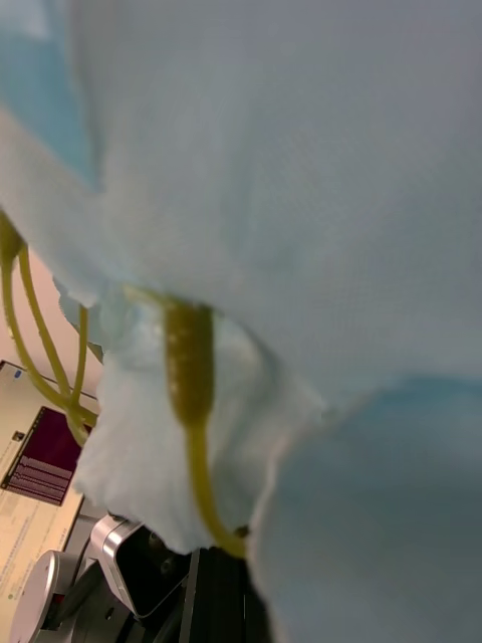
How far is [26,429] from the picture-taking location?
1867mm

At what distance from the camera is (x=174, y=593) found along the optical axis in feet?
0.622

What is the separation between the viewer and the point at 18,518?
5.575 feet

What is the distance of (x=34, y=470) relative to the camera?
1.815 meters

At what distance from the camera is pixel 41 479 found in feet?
5.963

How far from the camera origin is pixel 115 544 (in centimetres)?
16.9

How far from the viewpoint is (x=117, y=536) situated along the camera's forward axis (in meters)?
0.171

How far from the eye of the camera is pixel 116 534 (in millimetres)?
172
